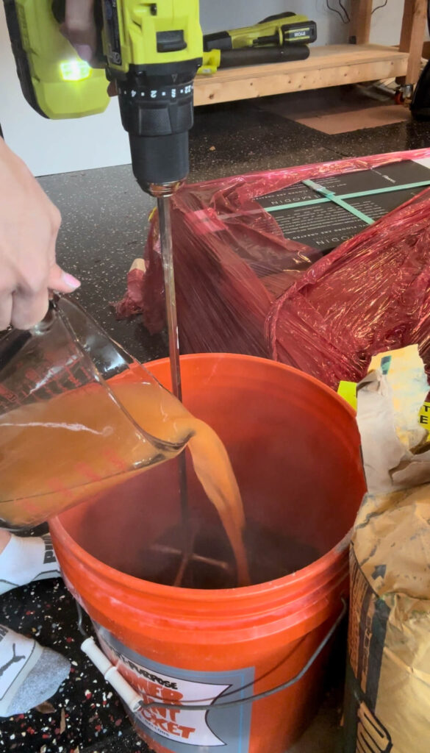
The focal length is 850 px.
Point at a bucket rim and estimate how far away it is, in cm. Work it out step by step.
Position in the image: (239, 592)
Endpoints: (140, 592), (355, 415)
Apparent size = √((355 - 140)² + (592 - 415)²) = 278 px
Actual size ≈ 23.2 cm
Distance from the camera = focal length × actual size / apparent size = 850 × 23.2 / 278 = 70.9 cm
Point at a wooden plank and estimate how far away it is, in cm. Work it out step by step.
Position in the image: (303, 73)
Endpoints: (194, 91), (408, 56)
Apparent size = √((408 - 194)² + (91 - 56)²) = 217 px
Actual size ≈ 66.7 cm
Distance from the camera = focal length × actual size / apparent size = 850 × 66.7 / 217 = 261.3 cm
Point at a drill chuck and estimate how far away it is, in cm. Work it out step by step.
Position in the image: (159, 120)
Endpoints: (151, 192), (160, 64)
Apparent size = √((160 - 151)² + (192 - 64)²) = 128 px
Actual size ≈ 11.2 cm
Distance from the camera = focal length × actual size / apparent size = 850 × 11.2 / 128 = 74.4 cm
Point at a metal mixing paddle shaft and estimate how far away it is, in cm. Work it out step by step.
Position in the image: (173, 334)
Endpoints: (163, 195), (186, 528)
Apparent size = √((186 - 163)² + (528 - 195)²) = 334 px
Actual size ≈ 32.4 cm
Distance from the camera = focal length × actual size / apparent size = 850 × 32.4 / 334 = 82.5 cm
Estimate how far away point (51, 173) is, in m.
2.350
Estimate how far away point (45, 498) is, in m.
0.786
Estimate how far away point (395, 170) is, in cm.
140.9
